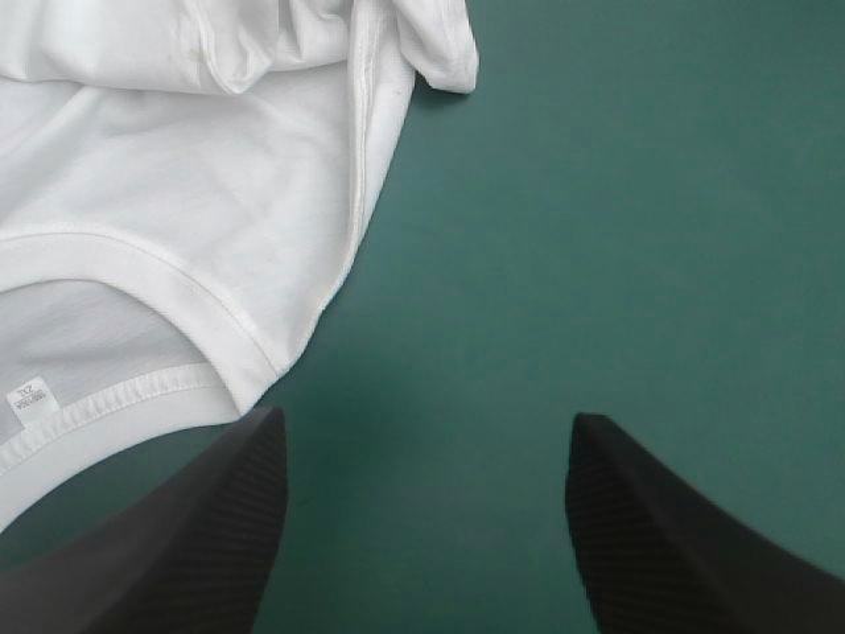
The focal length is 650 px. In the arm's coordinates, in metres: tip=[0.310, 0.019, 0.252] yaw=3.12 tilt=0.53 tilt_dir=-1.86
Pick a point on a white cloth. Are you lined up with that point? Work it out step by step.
White cloth: at (198, 145)
Going straight down, the gripper lands at: (361, 412)
Gap right in the picture ~ -0.076 m
Gap up in the picture ~ 0.114 m
Picture right, in the arm's axes = (cos(yaw), sin(yaw)) = (cos(3.12), sin(3.12)) = (-1.000, 0.022)
Picture up, in the arm's axes = (-sin(yaw), cos(yaw)) = (-0.022, -1.000)
Move = gap right * picture right + gap up * picture up = -0.076 * (-1.000, 0.022) + 0.114 * (-0.022, -1.000) = (0.073, -0.116) m
Goal = tip + move = (0.310, 0.019) + (0.073, -0.116) = (0.383, -0.097) m
Length of the move = sqrt(0.073**2 + (-0.116)**2) = 0.137 m
Lined up (within 0.02 m)? 0.137 >= 0.02, so no
